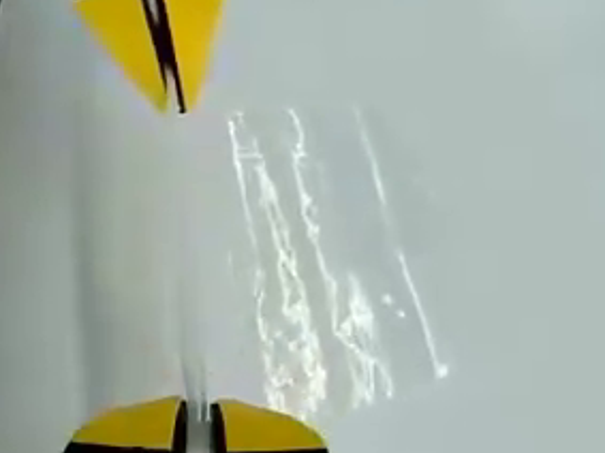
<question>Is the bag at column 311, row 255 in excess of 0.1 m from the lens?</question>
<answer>Yes.</answer>
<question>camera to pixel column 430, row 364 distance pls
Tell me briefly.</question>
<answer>That's 0.231 m.</answer>
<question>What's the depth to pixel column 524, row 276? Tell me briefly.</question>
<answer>Around 0.278 m.</answer>
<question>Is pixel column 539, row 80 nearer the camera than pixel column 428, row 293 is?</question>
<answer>No.</answer>
